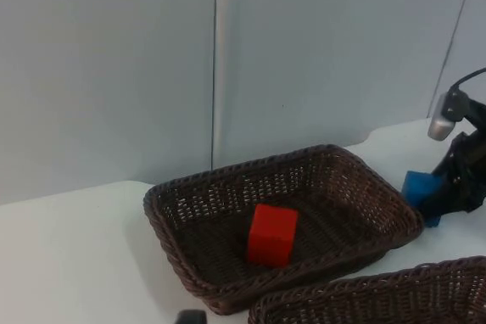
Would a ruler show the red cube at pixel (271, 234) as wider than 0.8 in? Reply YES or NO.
YES.
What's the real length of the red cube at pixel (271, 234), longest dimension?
Based on the photo, the length of the red cube at pixel (271, 234) is estimated at 2.7 in.
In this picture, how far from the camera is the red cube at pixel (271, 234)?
From the lens, the red cube at pixel (271, 234) is about 22.2 in away.
